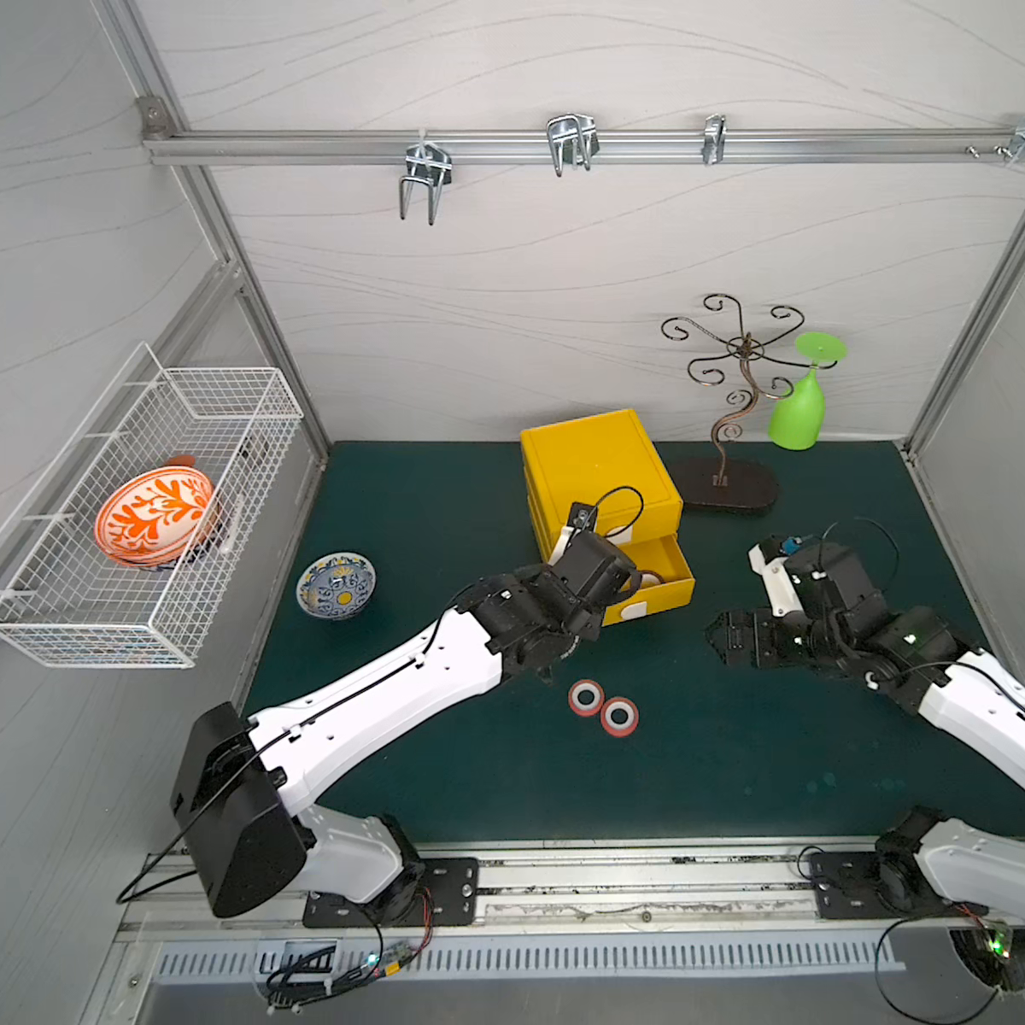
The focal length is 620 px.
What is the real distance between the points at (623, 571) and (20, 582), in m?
0.557
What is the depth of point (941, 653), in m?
0.534
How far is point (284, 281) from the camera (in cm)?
99.9
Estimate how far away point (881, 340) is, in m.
1.093
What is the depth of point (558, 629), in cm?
56.4
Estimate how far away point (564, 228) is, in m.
0.941
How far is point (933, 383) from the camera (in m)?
1.167
